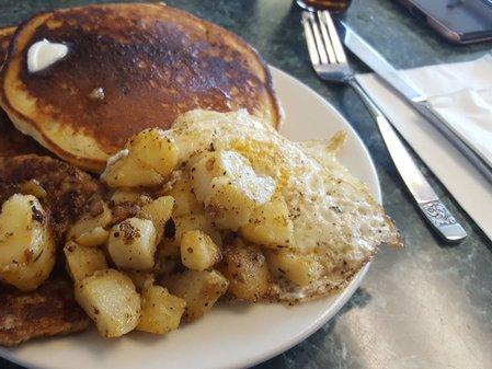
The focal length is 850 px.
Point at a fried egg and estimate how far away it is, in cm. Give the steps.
Location: (306, 197)
Opposite edges: (196, 110), (365, 263)
Apparent size = √((365 − 196)² + (263 − 110)²) = 228 px
True size ≈ 10.5 cm
Depth = focal length × true size / apparent size = 850 × 10.5 / 228 = 39.1 cm
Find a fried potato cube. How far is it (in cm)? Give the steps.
Location: (20, 243)
Opposite edges: (20, 194), (21, 289)
Apparent size = √((21 − 20)² + (289 − 194)²) = 95 px
True size ≈ 4.0 cm
Depth = focal length × true size / apparent size = 850 × 4.0 / 95 = 35.8 cm
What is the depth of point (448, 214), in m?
0.471
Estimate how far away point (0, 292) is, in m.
0.358
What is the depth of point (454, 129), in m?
0.503
